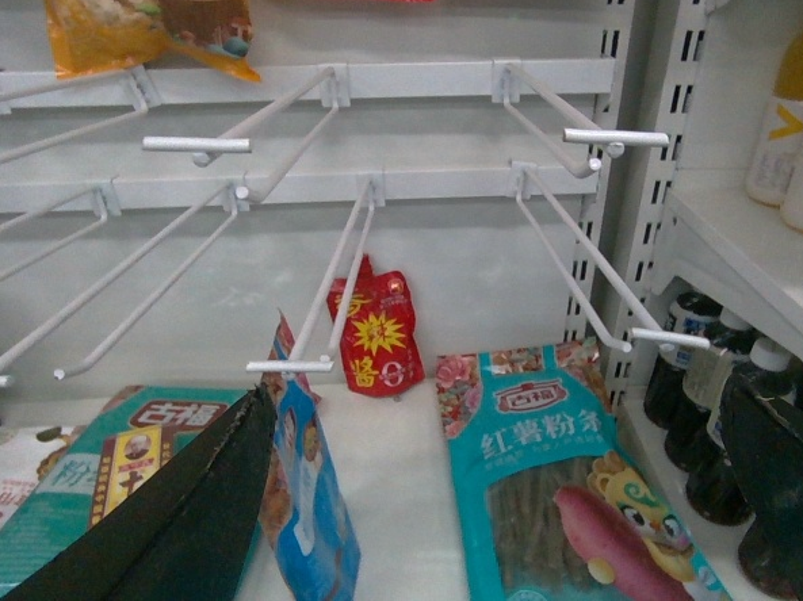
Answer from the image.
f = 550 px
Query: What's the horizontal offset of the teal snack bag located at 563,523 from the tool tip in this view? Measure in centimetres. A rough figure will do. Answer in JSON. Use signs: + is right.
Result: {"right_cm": 9}
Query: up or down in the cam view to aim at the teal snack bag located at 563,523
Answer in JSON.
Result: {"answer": "down"}
